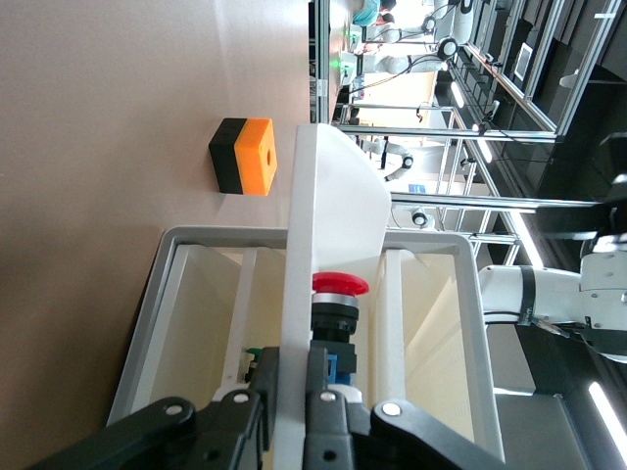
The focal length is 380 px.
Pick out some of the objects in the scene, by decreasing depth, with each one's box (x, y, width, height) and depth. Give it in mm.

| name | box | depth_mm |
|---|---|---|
| orange and black block | [209, 118, 68, 78] | 465 |
| red emergency stop button | [313, 271, 56, 26] | 219 |

